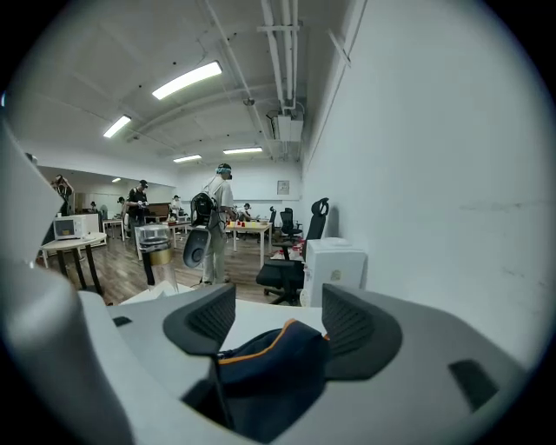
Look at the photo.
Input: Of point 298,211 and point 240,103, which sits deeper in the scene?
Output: Checking point 298,211 against point 240,103, the farther from the camera turns out to be point 298,211.
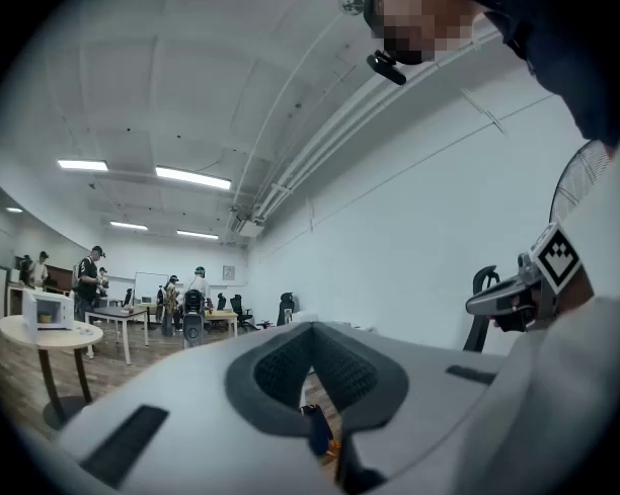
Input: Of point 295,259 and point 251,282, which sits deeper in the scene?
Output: Checking point 295,259 against point 251,282, the farther from the camera turns out to be point 251,282.
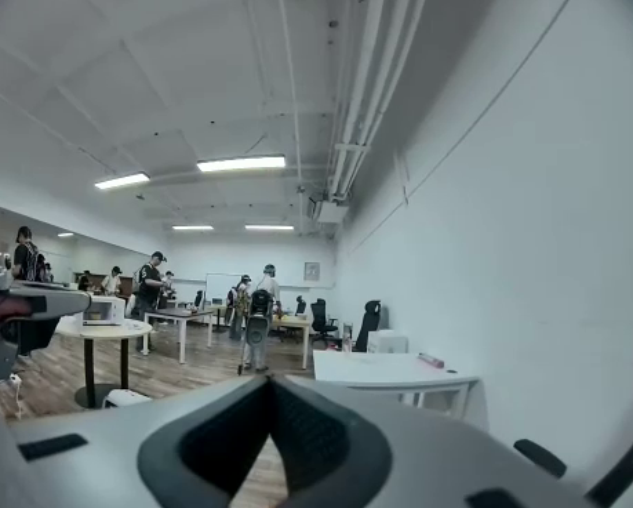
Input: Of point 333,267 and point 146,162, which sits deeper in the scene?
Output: Checking point 333,267 against point 146,162, the farther from the camera turns out to be point 333,267.
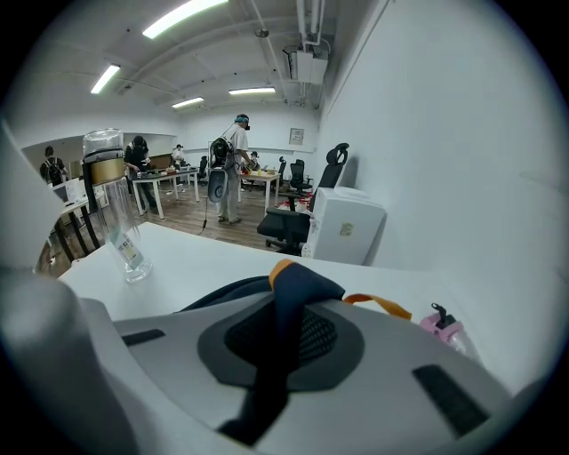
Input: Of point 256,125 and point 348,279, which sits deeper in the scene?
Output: Checking point 256,125 against point 348,279, the farther from the camera turns out to be point 256,125.
